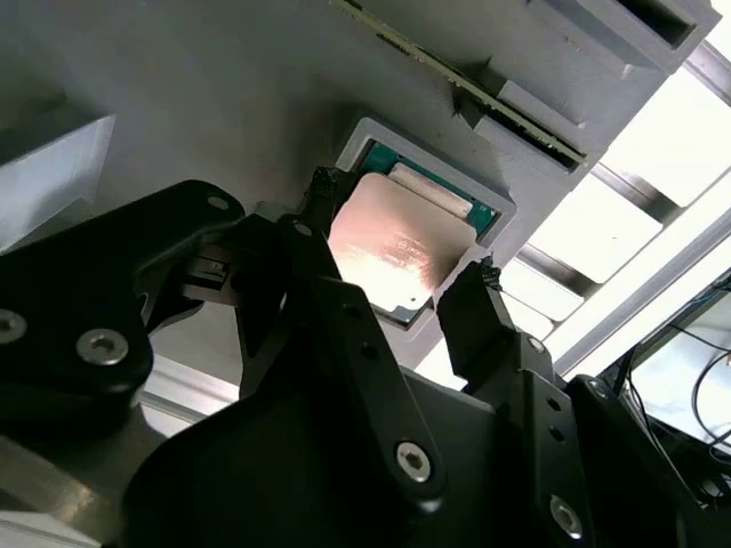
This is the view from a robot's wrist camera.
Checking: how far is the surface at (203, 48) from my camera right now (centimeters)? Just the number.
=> 13.1
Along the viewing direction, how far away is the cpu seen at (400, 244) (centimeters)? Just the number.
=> 14.8
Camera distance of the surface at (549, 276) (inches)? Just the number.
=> 7.1
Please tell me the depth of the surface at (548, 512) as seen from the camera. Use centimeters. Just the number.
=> 6.5
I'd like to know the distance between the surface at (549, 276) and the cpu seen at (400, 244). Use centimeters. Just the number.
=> 7.2
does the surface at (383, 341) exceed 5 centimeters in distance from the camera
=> Yep
